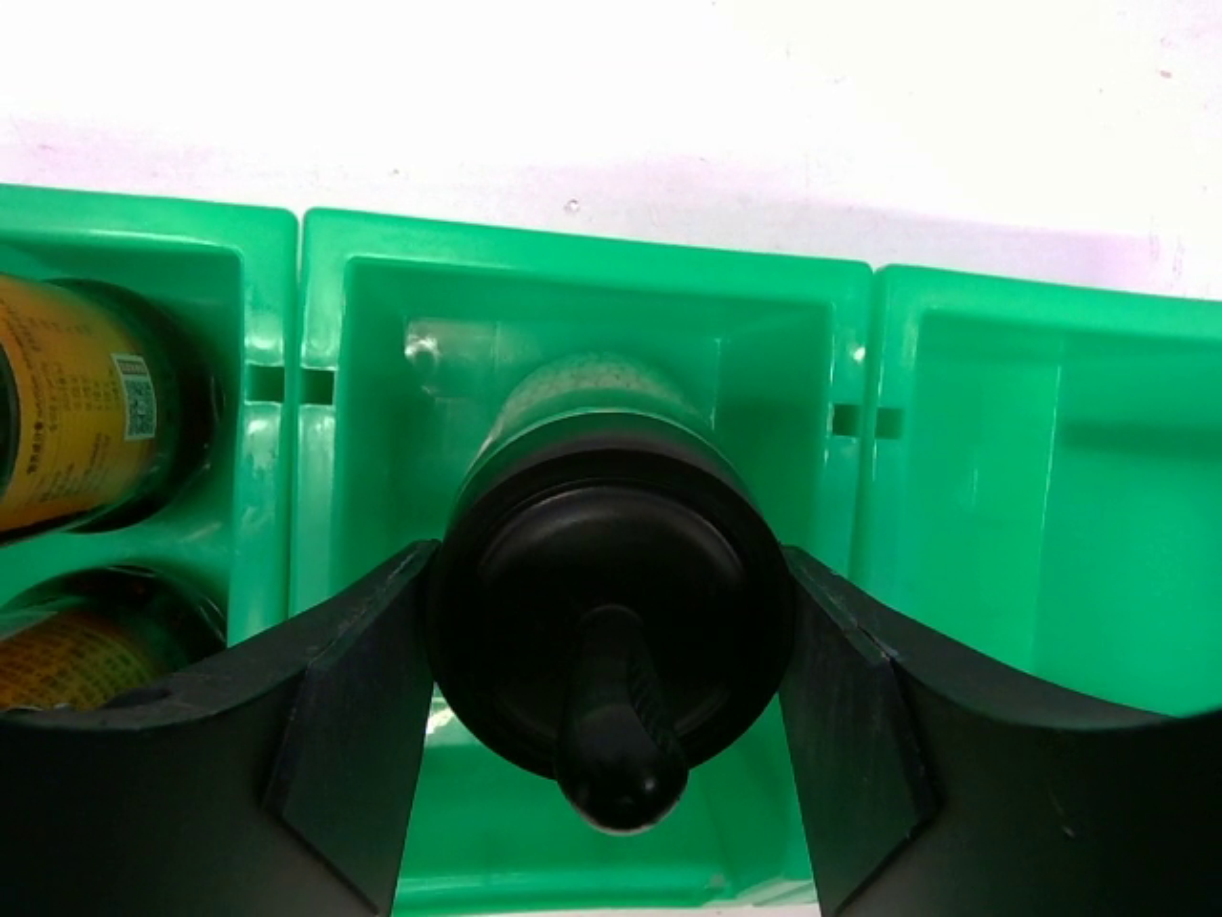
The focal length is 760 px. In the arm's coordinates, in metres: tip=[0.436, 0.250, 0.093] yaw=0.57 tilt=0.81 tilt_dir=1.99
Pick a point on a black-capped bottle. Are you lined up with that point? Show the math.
Black-capped bottle: at (556, 526)
Spot straight below the gripper: (604, 560)
Error right in the image ≈ -0.011 m
Error up in the image ≈ 0.012 m
Image right, in the arm's axes = (cos(yaw), sin(yaw)) = (cos(0.57), sin(0.57)) = (0.842, 0.540)
Image up, in the arm's axes = (-sin(yaw), cos(yaw)) = (-0.540, 0.842)
Move = error right × image right + error up × image up = -0.011 × (0.842, 0.540) + 0.012 × (-0.540, 0.842) = (-0.016, 0.004) m
Target = tip + move = (0.436, 0.250) + (-0.016, 0.004) = (0.420, 0.254) m
Distance to move = √((-0.016)² + 0.004²) = 0.016 m
Lined up (within 0.02 m)? 0.016 < 0.02, so yes
